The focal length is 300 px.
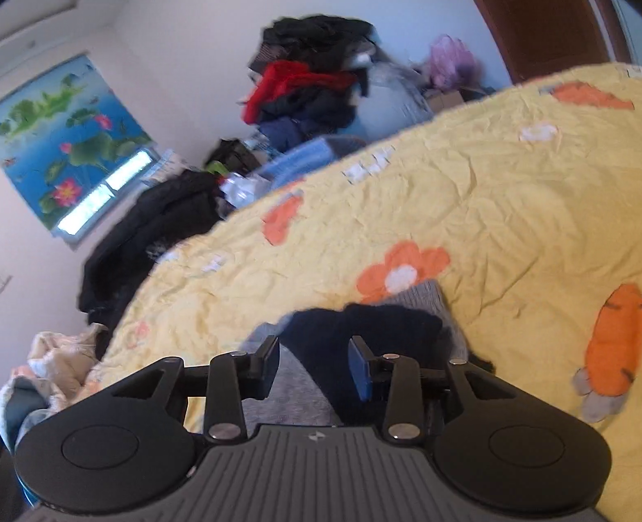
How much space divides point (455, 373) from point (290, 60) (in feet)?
6.038

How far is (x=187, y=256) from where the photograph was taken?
72.9 cm

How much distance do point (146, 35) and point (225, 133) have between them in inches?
54.89

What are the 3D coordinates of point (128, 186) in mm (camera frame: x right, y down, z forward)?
(-1565, -624, 2090)

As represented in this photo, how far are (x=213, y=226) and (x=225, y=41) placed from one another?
203.7 centimetres

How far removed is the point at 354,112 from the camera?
156.7 cm

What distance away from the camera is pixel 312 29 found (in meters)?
1.456

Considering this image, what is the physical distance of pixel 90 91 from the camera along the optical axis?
177.2cm

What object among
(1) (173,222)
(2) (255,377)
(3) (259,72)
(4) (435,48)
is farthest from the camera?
(3) (259,72)

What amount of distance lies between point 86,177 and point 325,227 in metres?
2.331

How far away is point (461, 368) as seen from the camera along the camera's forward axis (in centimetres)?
8.1

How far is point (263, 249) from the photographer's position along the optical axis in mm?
503

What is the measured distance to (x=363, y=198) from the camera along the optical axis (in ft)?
1.406

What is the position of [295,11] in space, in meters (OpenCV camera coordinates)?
(-0.176, -1.814, 1.659)

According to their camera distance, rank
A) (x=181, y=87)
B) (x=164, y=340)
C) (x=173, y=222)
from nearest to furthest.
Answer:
(x=164, y=340), (x=173, y=222), (x=181, y=87)

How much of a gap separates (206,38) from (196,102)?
2.173ft

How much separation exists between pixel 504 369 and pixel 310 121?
156.9 centimetres

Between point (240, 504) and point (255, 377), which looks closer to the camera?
point (240, 504)

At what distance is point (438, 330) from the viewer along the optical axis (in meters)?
0.188

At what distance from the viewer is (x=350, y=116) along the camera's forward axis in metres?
1.561

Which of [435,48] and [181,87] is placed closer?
[435,48]

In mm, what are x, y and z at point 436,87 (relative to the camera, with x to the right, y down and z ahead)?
(692, -1048, 1528)

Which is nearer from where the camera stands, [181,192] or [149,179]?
[181,192]
